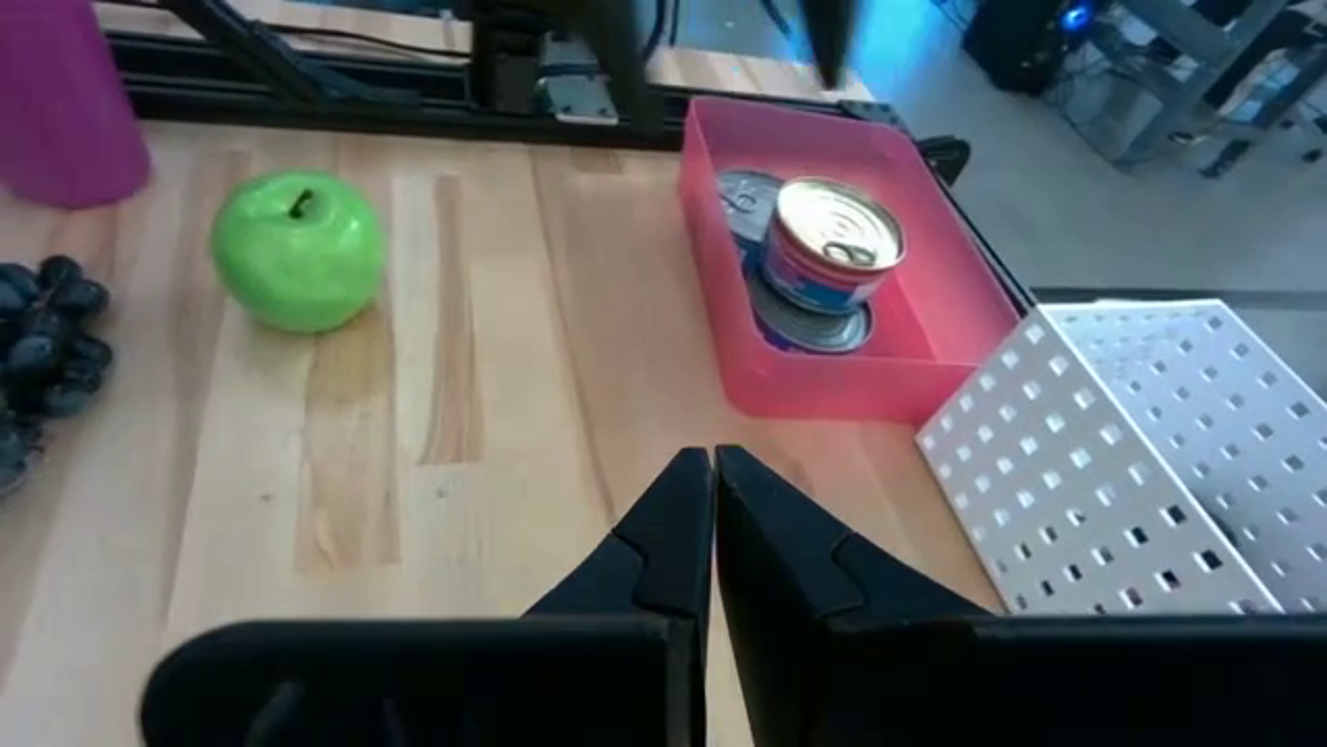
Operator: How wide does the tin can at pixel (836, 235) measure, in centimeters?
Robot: The width across the tin can at pixel (836, 235) works out to 7.9 cm.
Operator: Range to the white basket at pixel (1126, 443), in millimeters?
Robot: Seen from the camera, the white basket at pixel (1126, 443) lies at a depth of 293 mm.
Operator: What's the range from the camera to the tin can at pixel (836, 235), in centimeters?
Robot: Seen from the camera, the tin can at pixel (836, 235) lies at a depth of 40.8 cm.
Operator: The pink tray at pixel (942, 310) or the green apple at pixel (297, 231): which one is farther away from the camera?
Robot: In terms of distance to the camera, between the pink tray at pixel (942, 310) and the green apple at pixel (297, 231) the larger belongs to the pink tray.
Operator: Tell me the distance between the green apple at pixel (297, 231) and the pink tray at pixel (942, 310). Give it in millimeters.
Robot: A straight line from the green apple at pixel (297, 231) to the pink tray at pixel (942, 310) would be 408 mm long.
